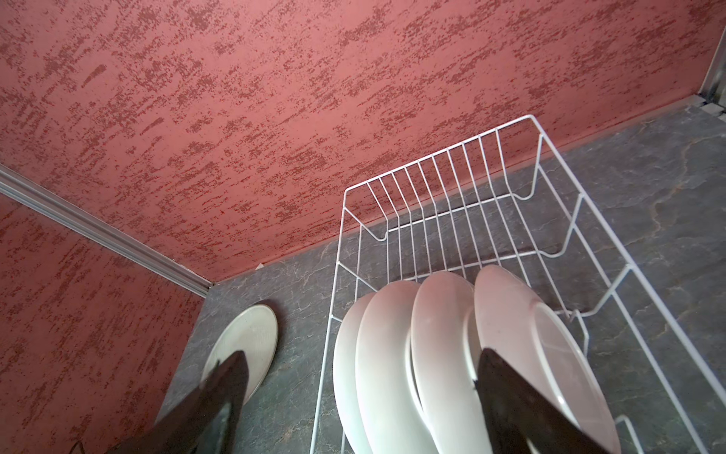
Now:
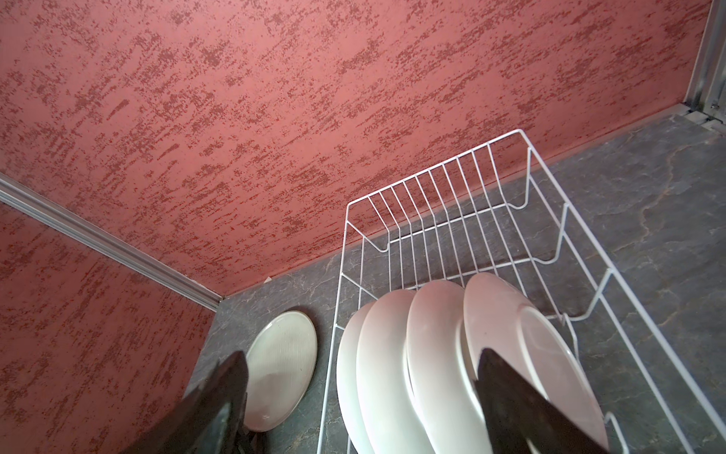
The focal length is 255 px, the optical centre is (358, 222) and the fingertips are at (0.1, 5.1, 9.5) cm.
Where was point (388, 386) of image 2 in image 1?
[388, 381]
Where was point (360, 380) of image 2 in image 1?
[359, 374]
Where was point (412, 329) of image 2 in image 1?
[417, 322]
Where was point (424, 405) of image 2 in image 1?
[428, 403]
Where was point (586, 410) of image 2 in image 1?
[595, 411]
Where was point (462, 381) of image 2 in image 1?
[469, 378]
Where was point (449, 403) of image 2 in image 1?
[455, 401]
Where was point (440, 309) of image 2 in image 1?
[446, 302]
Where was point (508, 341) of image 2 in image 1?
[521, 339]
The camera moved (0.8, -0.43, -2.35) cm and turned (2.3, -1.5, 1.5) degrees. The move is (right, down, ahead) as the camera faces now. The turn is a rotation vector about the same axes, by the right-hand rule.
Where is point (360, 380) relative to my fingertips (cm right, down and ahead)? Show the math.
Match in image 1: (359, 374)
Lens distortion: small, but non-square pixels can throw off triangulation
Depth: about 24.0 cm
Right of the camera: about 0.2 cm
Down from the camera: about 13.9 cm
Offset = (right, down, depth) - fingertips = (0.2, 13.9, 24.0) - (0.1, 5.1, 9.5) = (0.1, 8.8, 14.5) cm
Is that point where the fingertips would close? no
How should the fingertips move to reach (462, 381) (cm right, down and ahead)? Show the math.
Match in image 1: (469, 378)
Lens distortion: small
Corrected for the turn = (469, 378) rotated by (-2.3, 1.5, -1.5) degrees = (484, 391)
Parallax in x = 484 - 462 = 22 px
Pixels from centre = 484 - 358 = 126 px
Depth = (focal length * move right - pixels from centre * move ahead) / parallax = (255 * 0.8 - 126 * (-2.35)) / 22 = (204 - (-296.1)) / 22 = 500.1 / 22 = 22.7 cm
Right of the camera: about 9.2 cm
Down from the camera: about 13.2 cm
Offset = (right, down, depth) - fingertips = (9.2, 13.2, 22.7) - (0.1, 5.1, 9.5) = (9.1, 8.1, 13.2) cm
Is that point where the fingertips would close? no
